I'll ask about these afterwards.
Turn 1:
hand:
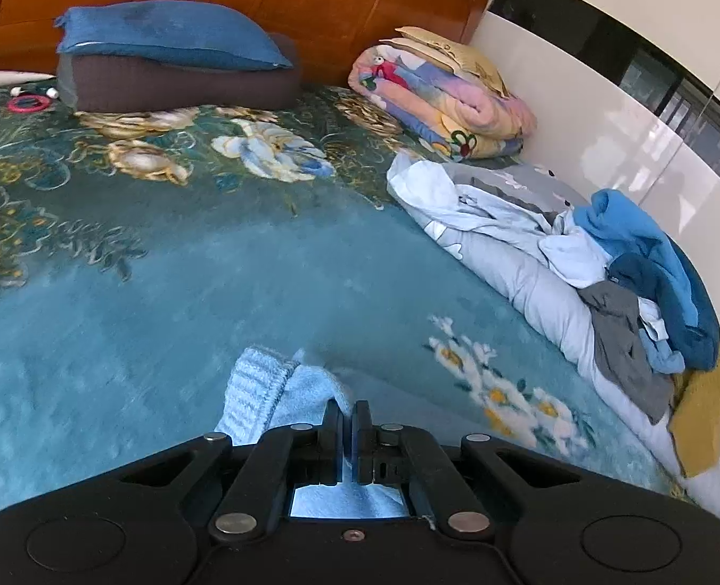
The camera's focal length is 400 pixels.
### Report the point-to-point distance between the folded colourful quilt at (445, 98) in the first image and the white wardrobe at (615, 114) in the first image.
99.7 cm

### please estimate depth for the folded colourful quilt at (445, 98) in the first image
91.8 cm

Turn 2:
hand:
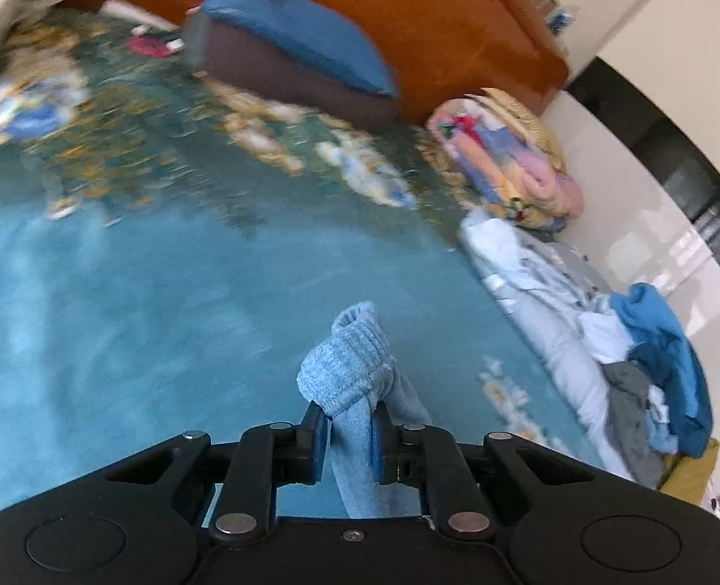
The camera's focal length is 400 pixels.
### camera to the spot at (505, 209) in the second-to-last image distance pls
55.1 cm

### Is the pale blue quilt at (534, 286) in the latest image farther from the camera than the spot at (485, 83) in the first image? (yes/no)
no

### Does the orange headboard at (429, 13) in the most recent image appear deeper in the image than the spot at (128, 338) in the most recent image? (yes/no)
yes

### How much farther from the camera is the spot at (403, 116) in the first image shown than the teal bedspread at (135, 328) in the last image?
77.6 cm

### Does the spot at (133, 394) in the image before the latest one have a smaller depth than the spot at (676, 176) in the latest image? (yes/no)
yes

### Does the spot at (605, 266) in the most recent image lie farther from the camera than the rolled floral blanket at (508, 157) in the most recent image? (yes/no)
yes

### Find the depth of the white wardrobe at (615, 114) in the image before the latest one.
131.8 cm

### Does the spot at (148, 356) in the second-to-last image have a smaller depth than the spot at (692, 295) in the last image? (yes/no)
yes

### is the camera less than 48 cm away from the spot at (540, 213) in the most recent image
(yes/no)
no

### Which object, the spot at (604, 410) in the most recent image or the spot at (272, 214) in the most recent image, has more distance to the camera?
the spot at (604, 410) in the most recent image

